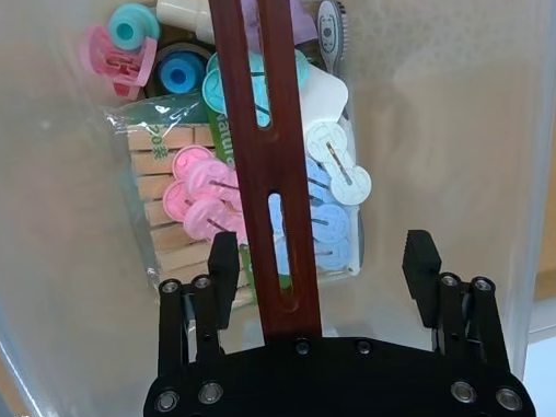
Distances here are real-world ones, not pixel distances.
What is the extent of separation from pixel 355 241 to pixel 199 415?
190 millimetres

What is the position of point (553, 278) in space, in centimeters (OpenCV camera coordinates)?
(24.6, 6.3, 37.3)

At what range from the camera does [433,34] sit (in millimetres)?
278

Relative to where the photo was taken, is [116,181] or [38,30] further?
[116,181]

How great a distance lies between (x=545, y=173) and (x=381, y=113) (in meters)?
0.150

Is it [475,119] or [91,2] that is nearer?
[91,2]

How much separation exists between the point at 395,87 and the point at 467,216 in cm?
12.3

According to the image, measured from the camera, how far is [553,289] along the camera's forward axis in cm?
37.8

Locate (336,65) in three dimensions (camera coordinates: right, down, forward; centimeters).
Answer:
(3.6, -8.8, 26.2)

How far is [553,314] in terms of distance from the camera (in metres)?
0.370

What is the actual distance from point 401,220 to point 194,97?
0.583 ft

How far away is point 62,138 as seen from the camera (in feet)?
0.890

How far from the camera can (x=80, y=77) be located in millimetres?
258

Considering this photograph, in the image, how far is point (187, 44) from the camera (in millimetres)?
250

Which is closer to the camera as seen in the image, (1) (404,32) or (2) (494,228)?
(1) (404,32)

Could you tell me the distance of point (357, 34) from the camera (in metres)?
0.269

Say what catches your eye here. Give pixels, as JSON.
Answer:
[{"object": "bar", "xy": [263, 103]}]

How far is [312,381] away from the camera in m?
0.113
